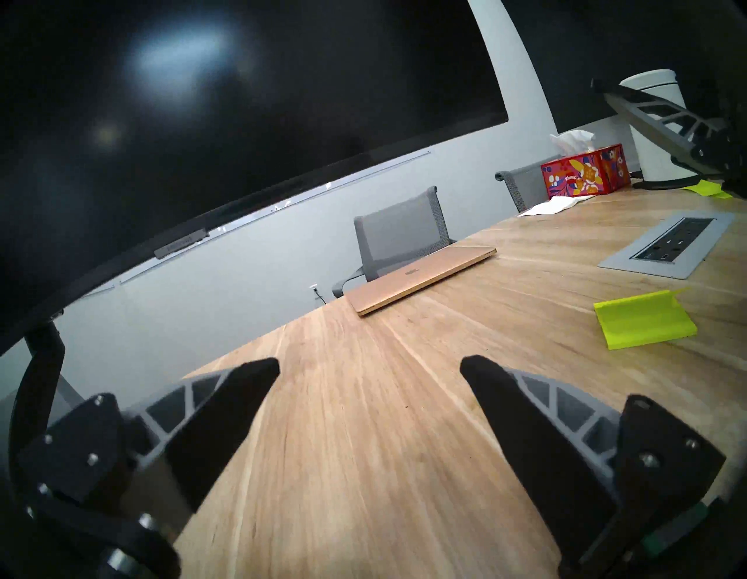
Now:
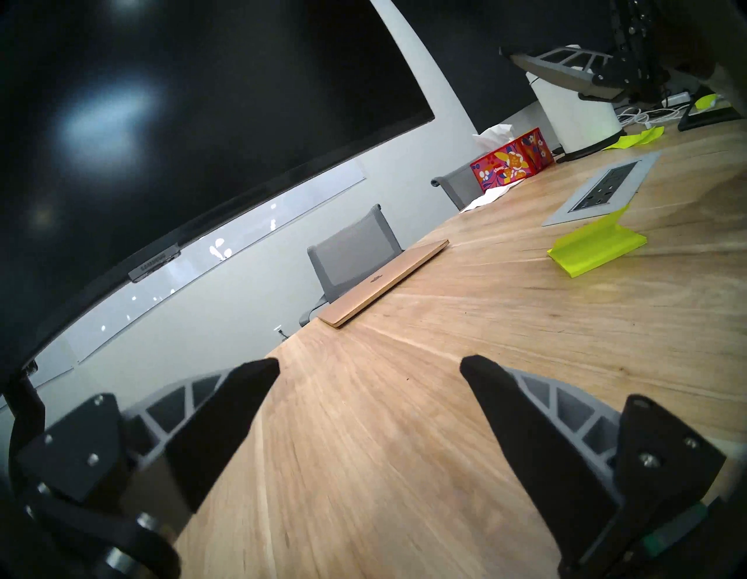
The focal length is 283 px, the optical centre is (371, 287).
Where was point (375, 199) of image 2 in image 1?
[434, 179]
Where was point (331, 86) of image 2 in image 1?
[395, 73]
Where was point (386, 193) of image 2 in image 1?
[447, 171]
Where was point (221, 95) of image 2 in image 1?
[270, 73]
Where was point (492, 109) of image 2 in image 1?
[577, 109]
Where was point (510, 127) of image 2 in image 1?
[592, 136]
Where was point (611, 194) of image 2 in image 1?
[679, 252]
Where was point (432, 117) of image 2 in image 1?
[506, 120]
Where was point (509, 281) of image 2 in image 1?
[543, 326]
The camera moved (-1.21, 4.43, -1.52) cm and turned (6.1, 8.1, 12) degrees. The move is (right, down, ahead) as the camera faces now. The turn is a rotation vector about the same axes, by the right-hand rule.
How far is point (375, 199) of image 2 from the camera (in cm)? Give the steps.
Same point in image 1: (434, 179)
Lens distortion: small
Without the rotation = (434, 179) rotated by (-6.1, -8.1, -12) degrees = (372, 207)
Disparity in y = 207 - 199 = 8 px, too small to triangulate
Depth: about 264.5 cm
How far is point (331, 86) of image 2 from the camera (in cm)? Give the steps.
Same point in image 1: (395, 73)
Lens distortion: too large to triangulate
Depth: about 30.6 cm
